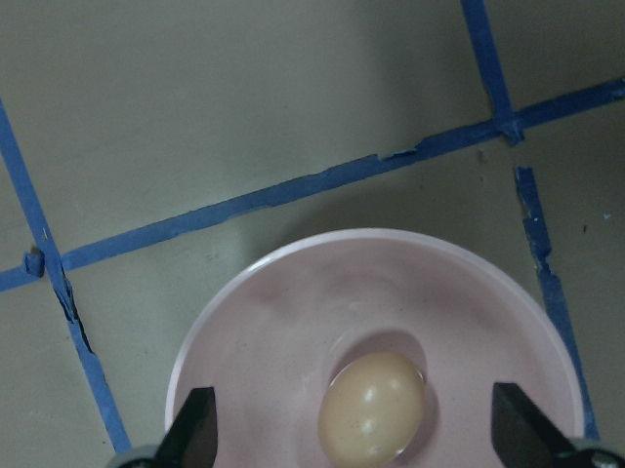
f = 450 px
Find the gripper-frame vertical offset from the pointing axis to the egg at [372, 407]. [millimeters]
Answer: down: 20 mm
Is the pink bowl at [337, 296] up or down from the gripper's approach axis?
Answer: up
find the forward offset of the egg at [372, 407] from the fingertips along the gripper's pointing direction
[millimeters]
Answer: roughly 33 mm
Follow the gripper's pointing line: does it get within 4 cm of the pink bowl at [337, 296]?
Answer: yep
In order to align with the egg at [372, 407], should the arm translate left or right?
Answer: right
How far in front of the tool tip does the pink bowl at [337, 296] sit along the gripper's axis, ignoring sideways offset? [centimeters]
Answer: roughly 6.1 cm
